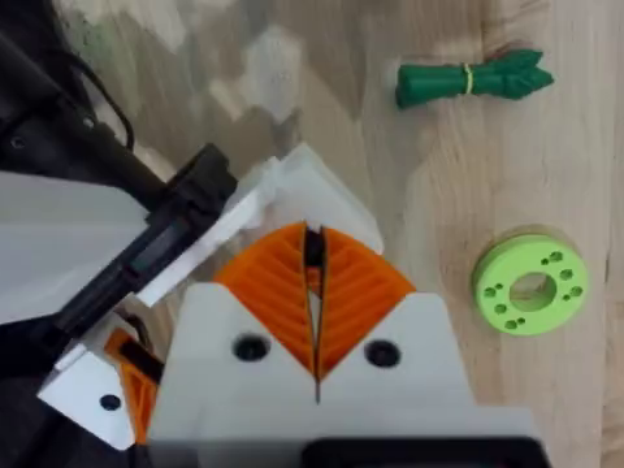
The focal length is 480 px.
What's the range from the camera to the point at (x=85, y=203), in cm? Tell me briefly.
15.6 cm or so.

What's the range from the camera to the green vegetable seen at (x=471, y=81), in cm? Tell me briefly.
31.9 cm or so.

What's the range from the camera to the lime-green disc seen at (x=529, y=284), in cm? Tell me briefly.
40.4 cm or so.

